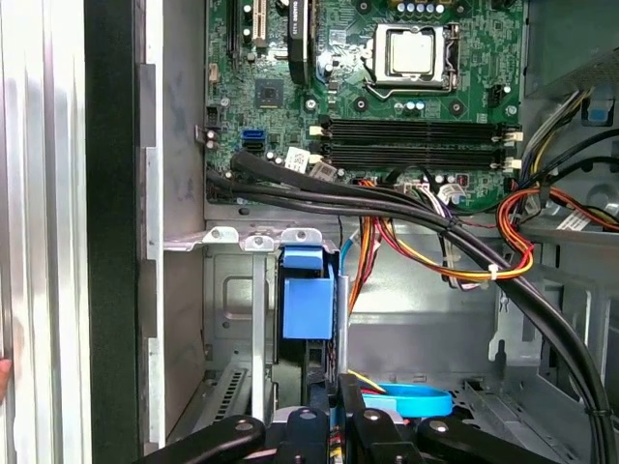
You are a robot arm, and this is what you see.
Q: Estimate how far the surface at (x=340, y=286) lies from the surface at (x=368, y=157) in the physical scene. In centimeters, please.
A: 14.8 cm
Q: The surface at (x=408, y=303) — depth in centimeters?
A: 32.3 cm
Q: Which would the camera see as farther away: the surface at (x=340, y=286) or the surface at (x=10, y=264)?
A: the surface at (x=10, y=264)
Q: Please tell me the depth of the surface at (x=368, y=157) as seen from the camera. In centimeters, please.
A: 29.3 cm
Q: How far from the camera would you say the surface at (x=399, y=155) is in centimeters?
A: 29.3 cm
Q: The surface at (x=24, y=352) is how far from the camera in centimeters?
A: 32.5 cm
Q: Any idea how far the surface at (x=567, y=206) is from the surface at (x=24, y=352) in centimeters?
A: 45.1 cm
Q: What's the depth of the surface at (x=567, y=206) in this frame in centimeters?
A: 27.5 cm
